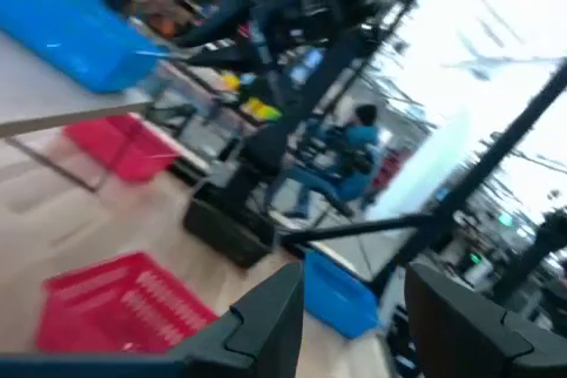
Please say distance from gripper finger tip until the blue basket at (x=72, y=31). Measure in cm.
37.5

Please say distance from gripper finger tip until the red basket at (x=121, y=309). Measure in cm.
33.4

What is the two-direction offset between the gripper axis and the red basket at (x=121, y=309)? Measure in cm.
20.8 to the left / 15.3 down

